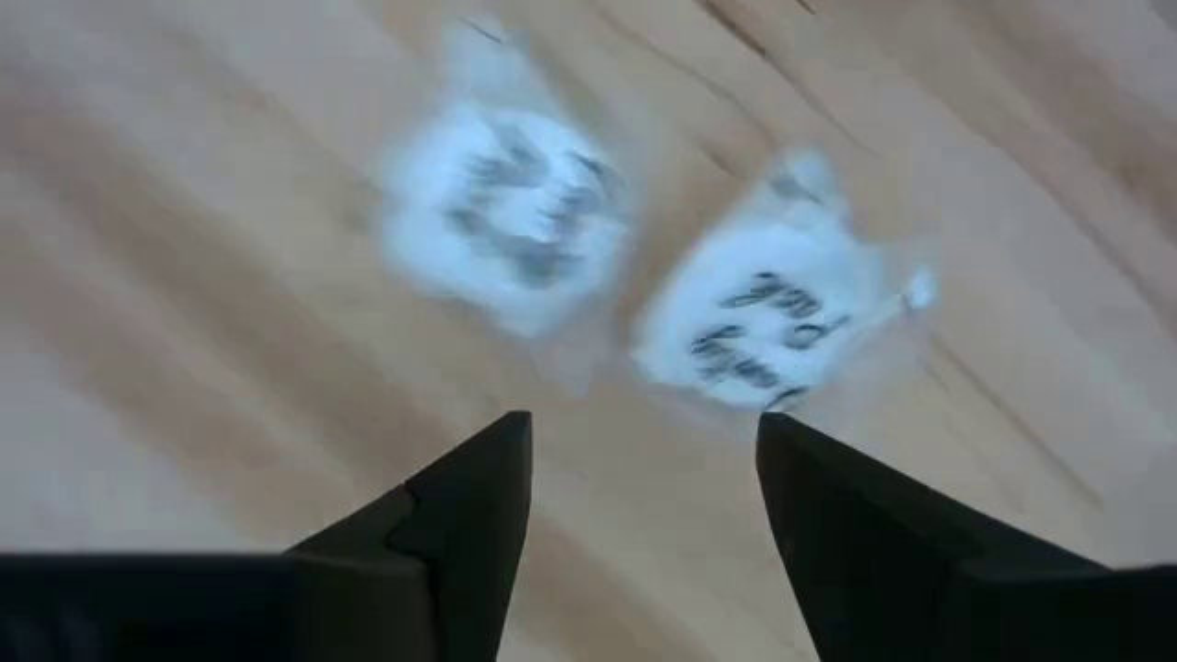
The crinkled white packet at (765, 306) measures 7.1 centimeters across.
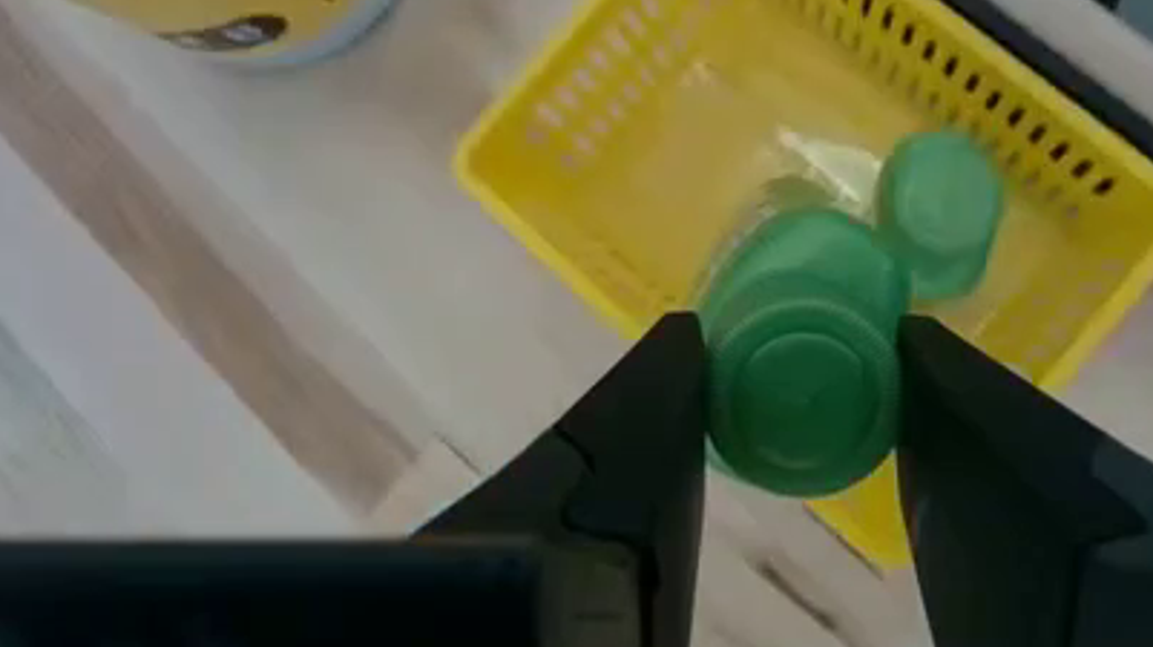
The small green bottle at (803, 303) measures 1.9 centimeters across.
